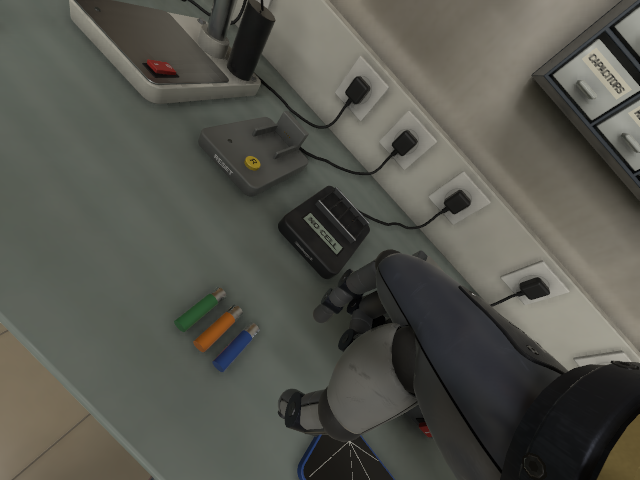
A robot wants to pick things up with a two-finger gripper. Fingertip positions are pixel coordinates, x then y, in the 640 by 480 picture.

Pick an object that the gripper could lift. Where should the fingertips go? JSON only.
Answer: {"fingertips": [[207, 387], [261, 317]]}

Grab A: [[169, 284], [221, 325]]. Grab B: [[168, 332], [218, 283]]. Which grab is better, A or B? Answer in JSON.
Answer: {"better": "B", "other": "blocked"}

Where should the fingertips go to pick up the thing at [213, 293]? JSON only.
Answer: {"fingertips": [[168, 333], [227, 290]]}

